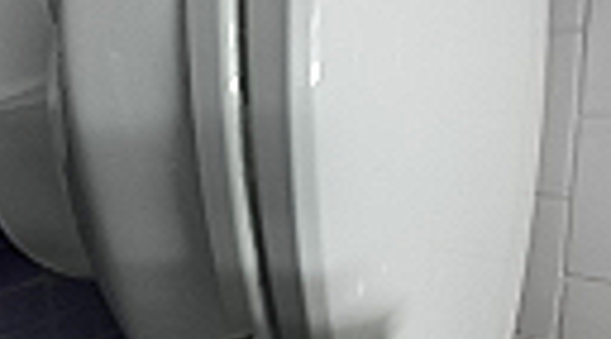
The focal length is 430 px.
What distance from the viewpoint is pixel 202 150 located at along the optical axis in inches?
4.77

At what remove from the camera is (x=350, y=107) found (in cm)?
12.8

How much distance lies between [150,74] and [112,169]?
1.41 inches

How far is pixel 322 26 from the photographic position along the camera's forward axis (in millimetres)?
113

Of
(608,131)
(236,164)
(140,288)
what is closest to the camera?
(236,164)

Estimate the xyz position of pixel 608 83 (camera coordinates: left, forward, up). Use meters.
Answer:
(-0.299, 0.426, 0.085)

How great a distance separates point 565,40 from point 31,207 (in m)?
0.555

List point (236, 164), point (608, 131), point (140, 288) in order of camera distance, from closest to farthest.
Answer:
point (236, 164) → point (140, 288) → point (608, 131)

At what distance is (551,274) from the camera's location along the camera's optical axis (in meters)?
0.477

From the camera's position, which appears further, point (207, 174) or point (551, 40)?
point (551, 40)

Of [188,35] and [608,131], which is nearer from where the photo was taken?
[188,35]

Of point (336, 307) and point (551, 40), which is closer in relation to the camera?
point (336, 307)

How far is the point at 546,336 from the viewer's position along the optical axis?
0.489 metres

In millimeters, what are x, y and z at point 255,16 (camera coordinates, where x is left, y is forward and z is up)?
(13, 112, 39)

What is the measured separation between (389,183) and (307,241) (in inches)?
1.85

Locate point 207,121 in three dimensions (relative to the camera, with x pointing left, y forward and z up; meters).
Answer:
(0.027, 0.119, 0.013)

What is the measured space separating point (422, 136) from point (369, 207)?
0.159ft

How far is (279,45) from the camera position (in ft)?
0.359

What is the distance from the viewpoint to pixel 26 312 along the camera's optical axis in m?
0.454

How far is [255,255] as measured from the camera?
12.4 centimetres

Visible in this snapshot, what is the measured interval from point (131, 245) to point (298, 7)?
0.318 feet

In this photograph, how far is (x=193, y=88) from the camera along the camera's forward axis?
12.0 centimetres

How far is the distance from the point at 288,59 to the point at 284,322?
7.5 centimetres
